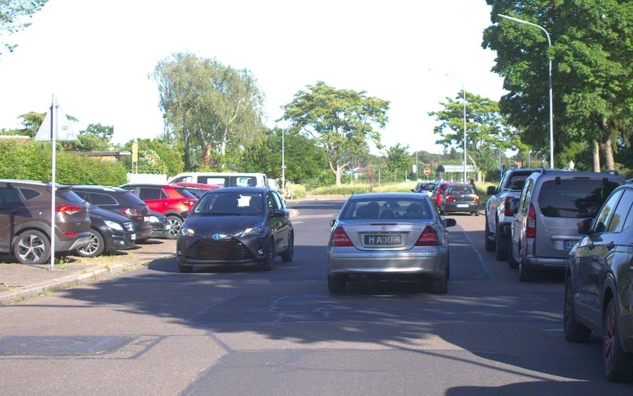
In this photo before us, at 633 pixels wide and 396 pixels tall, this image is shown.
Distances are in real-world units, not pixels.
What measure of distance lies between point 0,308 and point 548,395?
960 centimetres

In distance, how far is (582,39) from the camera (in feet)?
195

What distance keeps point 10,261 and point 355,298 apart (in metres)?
10.4

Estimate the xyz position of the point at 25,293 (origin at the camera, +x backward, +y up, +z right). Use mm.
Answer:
(-18485, -1333, -4105)

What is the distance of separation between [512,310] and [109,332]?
17.0 ft

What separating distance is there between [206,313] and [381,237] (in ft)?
9.08

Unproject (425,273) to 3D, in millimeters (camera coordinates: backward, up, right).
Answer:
(-17502, -999, 1449)

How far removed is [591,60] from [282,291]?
1663 inches

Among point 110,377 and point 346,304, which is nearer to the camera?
point 110,377

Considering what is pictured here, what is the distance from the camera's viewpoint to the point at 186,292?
19092mm

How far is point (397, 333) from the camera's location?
13355 mm

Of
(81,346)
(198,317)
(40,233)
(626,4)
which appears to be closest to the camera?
(81,346)

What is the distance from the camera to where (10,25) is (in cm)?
3435

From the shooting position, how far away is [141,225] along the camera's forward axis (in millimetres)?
28833

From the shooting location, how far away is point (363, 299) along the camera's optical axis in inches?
709

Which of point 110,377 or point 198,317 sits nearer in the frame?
point 110,377

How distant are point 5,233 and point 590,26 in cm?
3959

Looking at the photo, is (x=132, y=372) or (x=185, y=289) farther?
(x=185, y=289)

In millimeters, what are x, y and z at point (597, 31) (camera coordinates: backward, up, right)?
(-68219, 8575, 14573)

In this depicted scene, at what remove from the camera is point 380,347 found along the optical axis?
478 inches

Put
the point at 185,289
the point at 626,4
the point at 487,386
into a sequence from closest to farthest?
the point at 487,386
the point at 185,289
the point at 626,4

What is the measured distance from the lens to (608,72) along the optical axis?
194 ft

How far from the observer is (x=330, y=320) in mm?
14939
